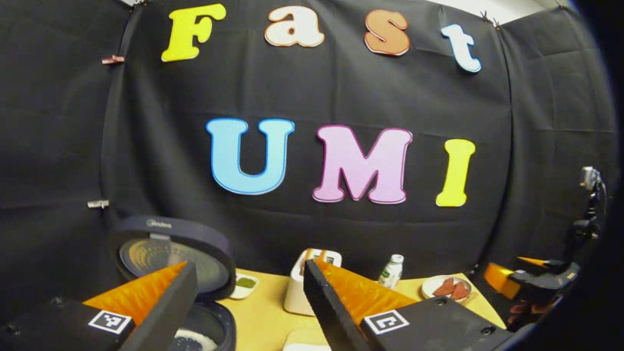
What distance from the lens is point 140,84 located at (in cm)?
82.0

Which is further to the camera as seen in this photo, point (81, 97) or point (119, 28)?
point (119, 28)

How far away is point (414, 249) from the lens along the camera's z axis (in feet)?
3.08

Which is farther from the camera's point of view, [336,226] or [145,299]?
[336,226]

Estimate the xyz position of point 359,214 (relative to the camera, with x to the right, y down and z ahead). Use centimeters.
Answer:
(18.5, 16.9, 92.0)

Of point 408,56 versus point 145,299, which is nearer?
point 145,299

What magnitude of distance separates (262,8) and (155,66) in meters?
0.57

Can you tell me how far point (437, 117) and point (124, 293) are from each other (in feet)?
3.44

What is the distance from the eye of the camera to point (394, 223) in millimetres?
926

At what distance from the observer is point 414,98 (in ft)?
2.85

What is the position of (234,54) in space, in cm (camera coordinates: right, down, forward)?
(-29.0, -55.0, 83.8)

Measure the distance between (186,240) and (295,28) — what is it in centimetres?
94.7

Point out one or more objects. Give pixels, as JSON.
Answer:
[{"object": "rice cooker", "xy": [195, 346]}]

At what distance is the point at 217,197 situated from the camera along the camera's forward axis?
0.91m

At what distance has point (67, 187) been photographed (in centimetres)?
59.7

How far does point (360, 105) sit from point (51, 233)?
132.2 centimetres

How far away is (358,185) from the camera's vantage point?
2.971 feet

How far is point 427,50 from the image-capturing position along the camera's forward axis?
2.768 feet
